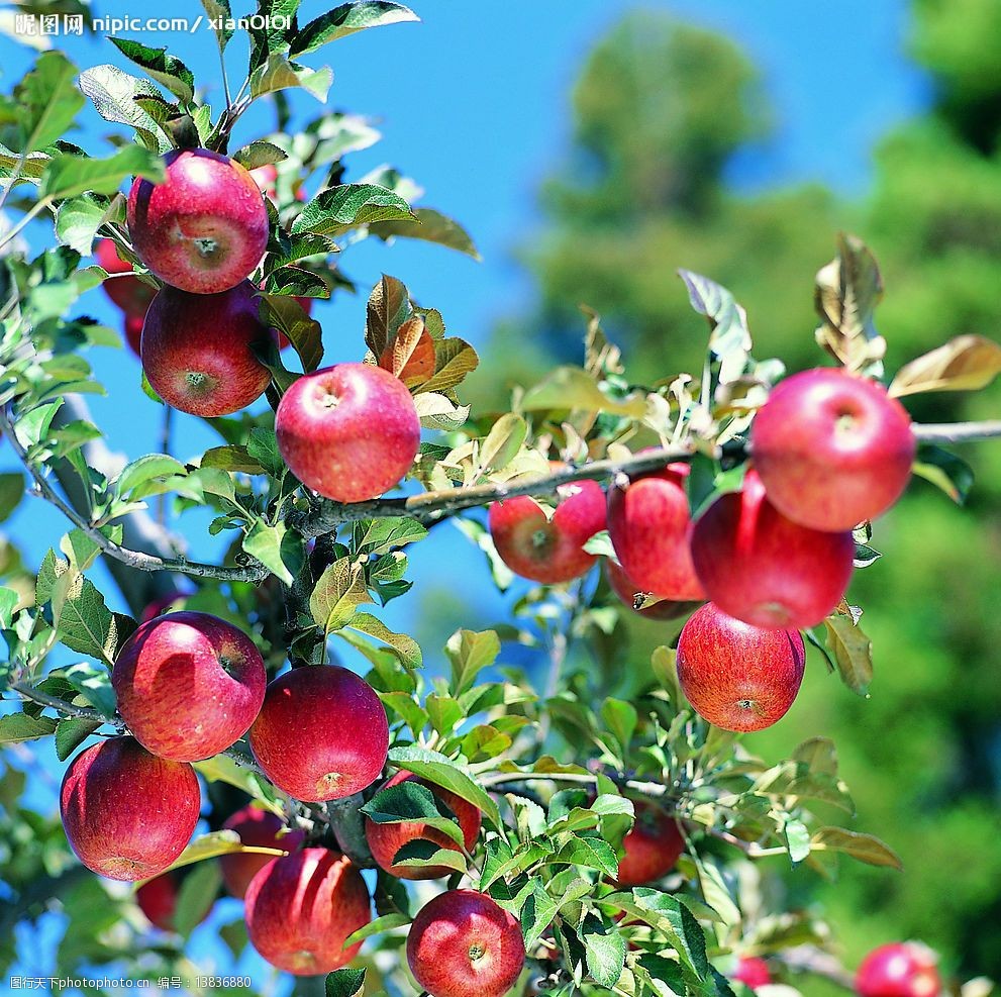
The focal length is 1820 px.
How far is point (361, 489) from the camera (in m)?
0.931
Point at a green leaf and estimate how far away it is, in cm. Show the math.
Position in the image: (217, 849)
Edges: (164, 870), (282, 850)
Size in the image = sqrt((282 - 164)**2 + (870 - 850)**2) = 120 px
Real size ~ 7.6 cm
Depth = focal length * real size / size in the image = 1820 * 7.6 / 120 = 115.3 cm
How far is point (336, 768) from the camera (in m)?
0.995
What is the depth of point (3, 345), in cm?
89.7
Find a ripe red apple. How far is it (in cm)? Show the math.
Position in the image: (831, 449)
Edges: (763, 406), (900, 493)
Size in the image = sqrt((900 - 763)**2 + (493 - 406)**2) = 162 px
Real size ~ 7.2 cm
Depth = focal length * real size / size in the image = 1820 * 7.2 / 162 = 80.9 cm
